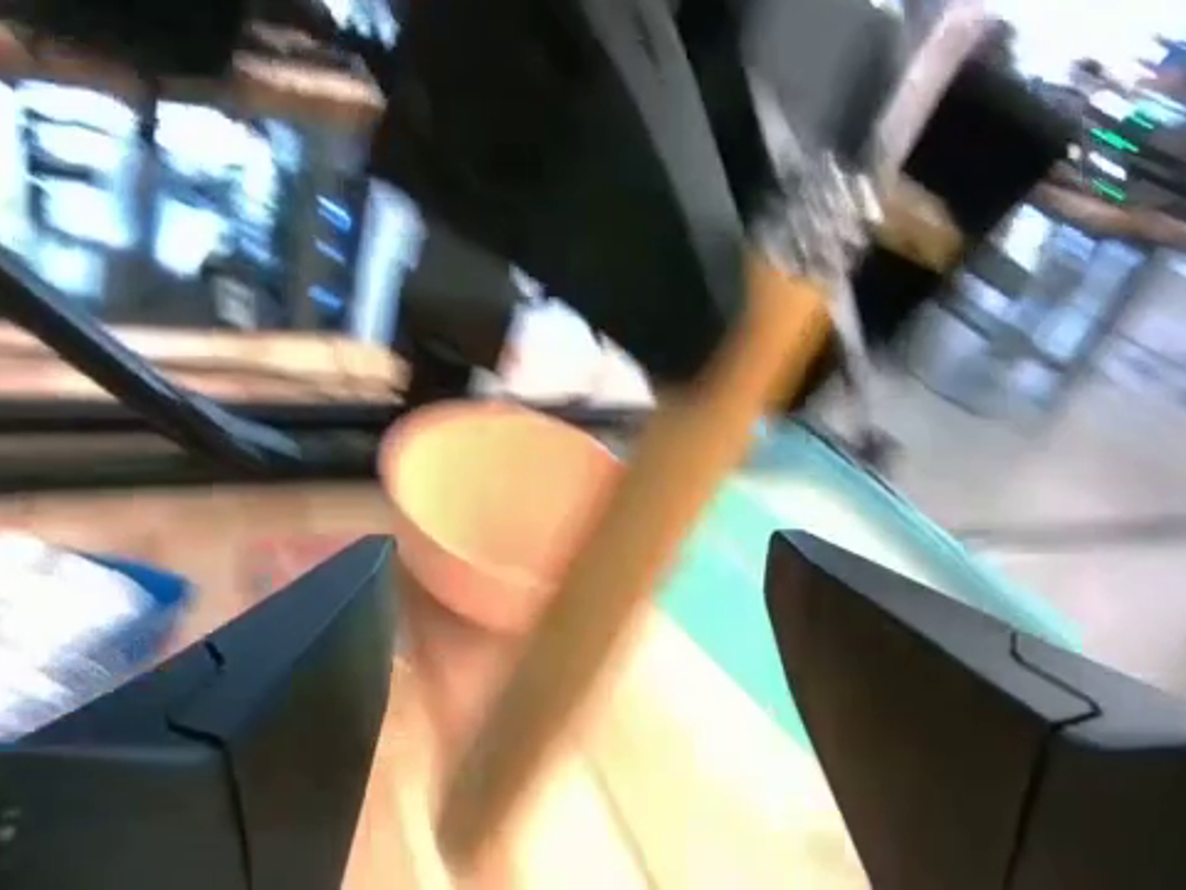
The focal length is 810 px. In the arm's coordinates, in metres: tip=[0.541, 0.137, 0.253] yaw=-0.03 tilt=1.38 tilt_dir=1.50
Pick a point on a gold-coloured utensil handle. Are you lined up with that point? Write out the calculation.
Gold-coloured utensil handle: pixel (628, 557)
Going straight down, the gripper lands at: (604, 576)
Offset right in the picture ≈ -0.002 m
Offset up in the picture ≈ -0.011 m (measured in the arm's xy plane; from this camera angle, the point appears above the landing spot)
Picture right, in the arm's axes = (cos(yaw), sin(yaw)) = (cos(-0.03), sin(-0.03)) = (1.000, -0.030)
Picture up, in the arm's axes = (-sin(yaw), cos(yaw)) = (0.030, 1.000)
Move = offset right × picture right + offset up × picture up = -0.002 × (1.000, -0.030) + (-0.011) × (0.030, 1.000) = (-0.002, -0.011) m
New position = tip + move = (0.541, 0.137) + (-0.002, -0.011) = (0.539, 0.126) m
Length of the move = √((-0.002)² + (-0.011)²) = 0.011 m
Lined up (within 0.02 m)? 0.011 < 0.02, so yes
